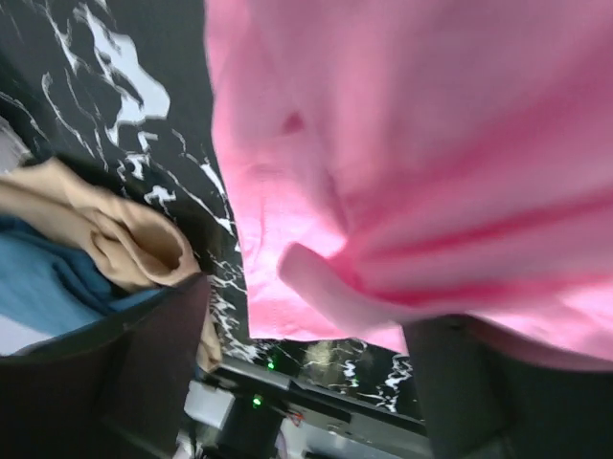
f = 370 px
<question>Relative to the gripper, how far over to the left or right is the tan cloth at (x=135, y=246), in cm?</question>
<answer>9.3 centimetres to the left</answer>
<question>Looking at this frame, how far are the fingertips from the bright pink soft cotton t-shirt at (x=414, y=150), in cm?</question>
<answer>6.7 centimetres</answer>
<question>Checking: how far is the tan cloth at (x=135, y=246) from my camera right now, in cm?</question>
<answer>20.3 centimetres</answer>
